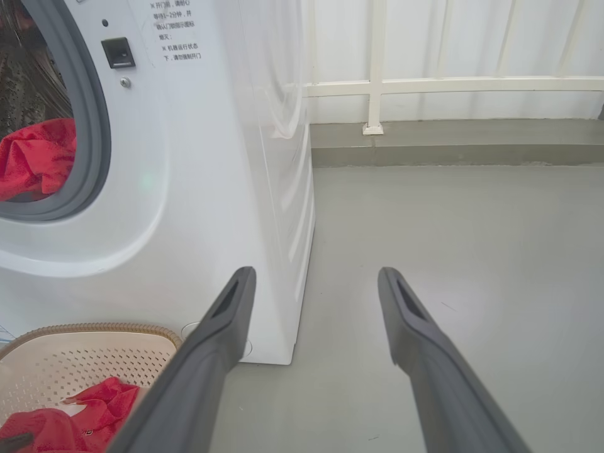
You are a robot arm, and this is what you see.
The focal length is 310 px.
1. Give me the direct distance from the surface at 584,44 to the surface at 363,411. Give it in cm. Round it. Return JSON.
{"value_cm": 137}
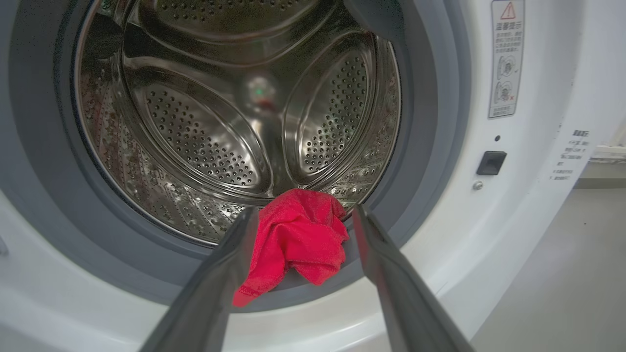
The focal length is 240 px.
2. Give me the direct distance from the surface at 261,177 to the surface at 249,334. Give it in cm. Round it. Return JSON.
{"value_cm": 36}
